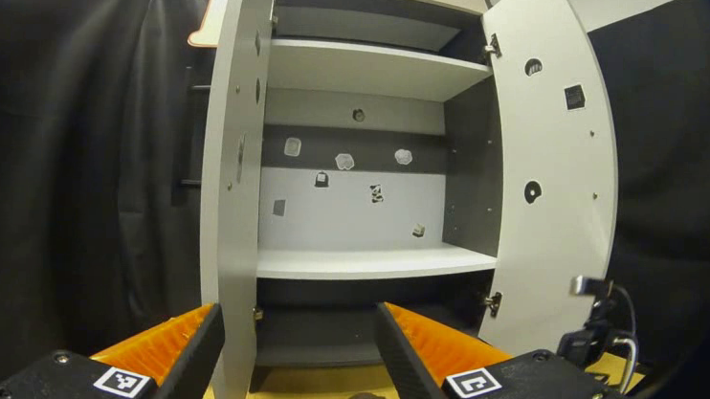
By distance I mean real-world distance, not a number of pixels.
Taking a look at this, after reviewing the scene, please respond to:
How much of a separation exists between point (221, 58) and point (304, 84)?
19.57 inches

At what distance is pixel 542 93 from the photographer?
1.330 ft

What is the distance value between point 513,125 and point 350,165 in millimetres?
397

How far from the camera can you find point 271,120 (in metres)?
0.683

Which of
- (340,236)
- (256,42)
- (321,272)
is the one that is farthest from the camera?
(340,236)

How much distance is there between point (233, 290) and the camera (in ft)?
0.854

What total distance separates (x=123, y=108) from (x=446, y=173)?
2.905 feet

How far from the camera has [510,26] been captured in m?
0.441

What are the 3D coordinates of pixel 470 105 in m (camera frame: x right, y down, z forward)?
(0.273, -0.234, 0.639)

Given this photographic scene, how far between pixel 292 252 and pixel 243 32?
1.603ft

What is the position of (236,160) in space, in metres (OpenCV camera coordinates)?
(-0.106, -0.039, 0.257)

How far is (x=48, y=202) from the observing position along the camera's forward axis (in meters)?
0.344

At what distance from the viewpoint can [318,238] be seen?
73.4 cm

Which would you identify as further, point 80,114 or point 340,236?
point 340,236

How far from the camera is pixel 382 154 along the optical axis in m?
0.757

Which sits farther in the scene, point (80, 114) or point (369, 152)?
point (369, 152)

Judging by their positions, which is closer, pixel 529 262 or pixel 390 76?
pixel 529 262

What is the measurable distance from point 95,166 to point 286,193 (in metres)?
0.471

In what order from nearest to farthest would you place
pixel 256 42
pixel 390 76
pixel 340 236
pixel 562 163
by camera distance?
pixel 256 42, pixel 562 163, pixel 390 76, pixel 340 236

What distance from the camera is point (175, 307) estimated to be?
72.5cm

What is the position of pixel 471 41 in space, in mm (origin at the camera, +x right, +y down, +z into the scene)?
(286, -394, 579)

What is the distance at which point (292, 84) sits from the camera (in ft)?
2.168

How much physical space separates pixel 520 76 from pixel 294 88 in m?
0.515
